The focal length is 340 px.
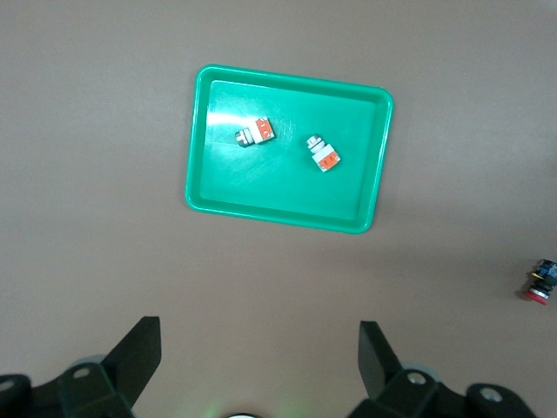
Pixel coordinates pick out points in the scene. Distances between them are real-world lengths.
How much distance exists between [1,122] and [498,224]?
36.59 inches

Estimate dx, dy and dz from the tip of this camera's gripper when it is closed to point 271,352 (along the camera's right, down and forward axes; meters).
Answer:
(-0.010, 0.217, 0.511)

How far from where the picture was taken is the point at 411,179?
611 mm

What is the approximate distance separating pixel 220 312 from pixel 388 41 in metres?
0.58

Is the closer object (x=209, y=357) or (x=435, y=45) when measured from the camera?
(x=435, y=45)

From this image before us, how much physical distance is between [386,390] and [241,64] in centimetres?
58.2

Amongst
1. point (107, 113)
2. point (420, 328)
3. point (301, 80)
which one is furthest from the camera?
point (420, 328)

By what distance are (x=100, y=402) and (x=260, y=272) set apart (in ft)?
1.86

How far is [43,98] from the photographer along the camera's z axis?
59.9 cm

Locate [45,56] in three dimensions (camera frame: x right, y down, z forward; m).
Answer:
(-0.413, -0.274, 0.587)

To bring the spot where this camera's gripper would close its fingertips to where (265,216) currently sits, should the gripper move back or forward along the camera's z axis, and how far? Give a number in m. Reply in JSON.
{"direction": "forward", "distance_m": 0.443}

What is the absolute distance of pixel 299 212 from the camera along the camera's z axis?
62.6 centimetres

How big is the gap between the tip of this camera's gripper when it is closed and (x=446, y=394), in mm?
86

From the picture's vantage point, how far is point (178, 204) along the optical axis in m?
0.63

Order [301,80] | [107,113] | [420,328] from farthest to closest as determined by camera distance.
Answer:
[420,328], [107,113], [301,80]

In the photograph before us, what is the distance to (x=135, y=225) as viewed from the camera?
2.088ft

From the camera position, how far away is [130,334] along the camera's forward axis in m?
0.13

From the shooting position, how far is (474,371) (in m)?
0.67

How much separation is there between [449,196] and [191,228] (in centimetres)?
48.2

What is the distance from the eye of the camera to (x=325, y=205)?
62.2 cm

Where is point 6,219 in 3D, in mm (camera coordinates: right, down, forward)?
(-526, 14, 640)

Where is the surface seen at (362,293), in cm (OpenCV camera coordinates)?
(15.6, 15.5, 64.9)

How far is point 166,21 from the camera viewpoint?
57.3cm

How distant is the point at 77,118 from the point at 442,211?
68.7cm

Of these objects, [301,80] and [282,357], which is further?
[282,357]

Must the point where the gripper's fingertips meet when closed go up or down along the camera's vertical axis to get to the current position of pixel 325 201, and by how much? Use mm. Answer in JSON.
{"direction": "up", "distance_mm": 83}

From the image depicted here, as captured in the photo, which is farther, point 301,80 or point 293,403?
point 293,403
